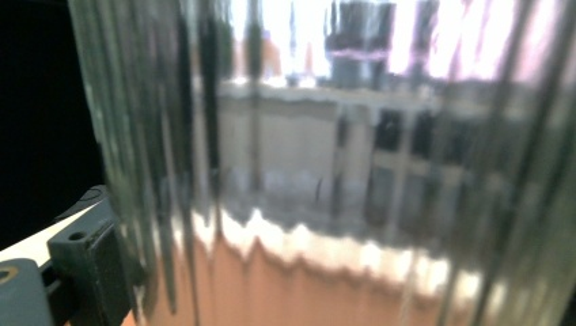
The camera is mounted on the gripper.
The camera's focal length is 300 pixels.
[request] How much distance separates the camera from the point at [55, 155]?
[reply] approx. 1270 mm
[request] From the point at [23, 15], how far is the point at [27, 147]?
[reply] approx. 490 mm
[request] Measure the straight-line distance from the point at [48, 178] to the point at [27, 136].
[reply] approx. 201 mm
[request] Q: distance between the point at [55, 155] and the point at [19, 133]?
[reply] approx. 158 mm
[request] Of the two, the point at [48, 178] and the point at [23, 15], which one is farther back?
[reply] the point at [48, 178]
